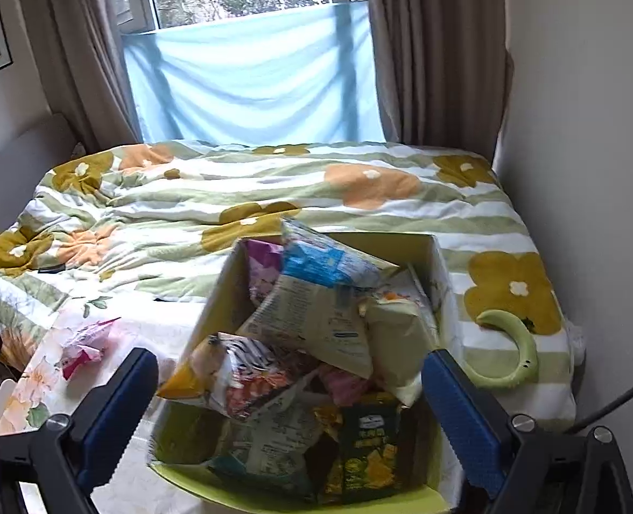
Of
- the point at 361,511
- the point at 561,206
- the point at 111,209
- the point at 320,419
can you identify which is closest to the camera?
the point at 361,511

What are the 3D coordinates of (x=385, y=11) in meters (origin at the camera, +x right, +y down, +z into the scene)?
(0.263, -0.859, 0.910)

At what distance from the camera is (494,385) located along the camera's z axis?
1.557 ft

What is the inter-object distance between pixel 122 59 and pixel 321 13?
3.023 ft

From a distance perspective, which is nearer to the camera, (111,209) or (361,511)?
(361,511)

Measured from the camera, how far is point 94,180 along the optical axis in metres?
1.05

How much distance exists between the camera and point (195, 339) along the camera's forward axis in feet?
0.95

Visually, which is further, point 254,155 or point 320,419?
point 254,155

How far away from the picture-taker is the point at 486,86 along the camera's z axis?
1.04m

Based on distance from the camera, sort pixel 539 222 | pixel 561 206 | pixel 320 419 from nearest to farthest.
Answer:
1. pixel 320 419
2. pixel 561 206
3. pixel 539 222

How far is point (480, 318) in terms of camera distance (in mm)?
588

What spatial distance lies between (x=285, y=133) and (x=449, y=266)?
3.387ft

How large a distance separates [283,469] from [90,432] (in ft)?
0.71

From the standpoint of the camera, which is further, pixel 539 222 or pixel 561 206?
pixel 539 222

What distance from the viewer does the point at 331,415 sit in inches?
9.74

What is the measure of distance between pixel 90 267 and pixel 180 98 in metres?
0.94

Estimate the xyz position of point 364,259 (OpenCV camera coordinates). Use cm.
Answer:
(3.9, 0.2, 26.8)

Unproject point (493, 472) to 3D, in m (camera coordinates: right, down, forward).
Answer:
(0.046, 0.053, 0.061)

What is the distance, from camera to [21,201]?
961 mm

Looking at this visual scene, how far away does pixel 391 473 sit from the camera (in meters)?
0.23

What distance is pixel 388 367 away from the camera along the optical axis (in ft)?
0.84

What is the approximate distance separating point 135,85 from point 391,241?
156.6cm

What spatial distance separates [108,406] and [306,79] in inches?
56.88
